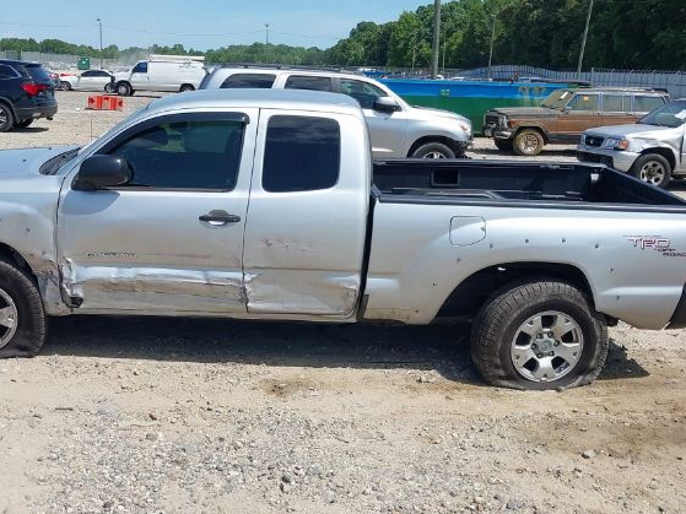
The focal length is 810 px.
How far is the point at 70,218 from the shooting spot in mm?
5052

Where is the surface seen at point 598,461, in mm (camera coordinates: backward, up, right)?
(-4538, -1103, 1371)

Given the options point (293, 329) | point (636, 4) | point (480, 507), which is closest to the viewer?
point (480, 507)

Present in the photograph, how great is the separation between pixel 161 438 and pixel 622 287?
301cm

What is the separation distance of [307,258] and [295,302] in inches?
12.5

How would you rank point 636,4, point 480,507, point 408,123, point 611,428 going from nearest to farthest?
point 480,507 → point 611,428 → point 408,123 → point 636,4

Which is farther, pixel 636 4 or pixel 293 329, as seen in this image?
pixel 636 4

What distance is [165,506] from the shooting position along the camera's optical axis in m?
3.80

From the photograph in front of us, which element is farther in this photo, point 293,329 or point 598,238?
point 293,329

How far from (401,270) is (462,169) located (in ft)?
6.66

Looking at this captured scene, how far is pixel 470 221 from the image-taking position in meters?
5.19

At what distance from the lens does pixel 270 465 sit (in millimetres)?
4242

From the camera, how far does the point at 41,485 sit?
153 inches

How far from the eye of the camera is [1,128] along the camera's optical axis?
753 inches

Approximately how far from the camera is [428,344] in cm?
621

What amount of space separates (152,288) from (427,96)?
17282 millimetres

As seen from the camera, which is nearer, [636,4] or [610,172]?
[610,172]

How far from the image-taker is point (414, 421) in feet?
16.0

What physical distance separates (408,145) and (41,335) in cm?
980

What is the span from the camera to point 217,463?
4225 mm

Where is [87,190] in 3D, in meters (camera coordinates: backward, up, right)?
(-5.06, 0.42, -1.63)

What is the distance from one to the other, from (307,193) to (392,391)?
1.39m

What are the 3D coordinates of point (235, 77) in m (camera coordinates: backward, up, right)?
(-13.20, 2.97, -1.79)
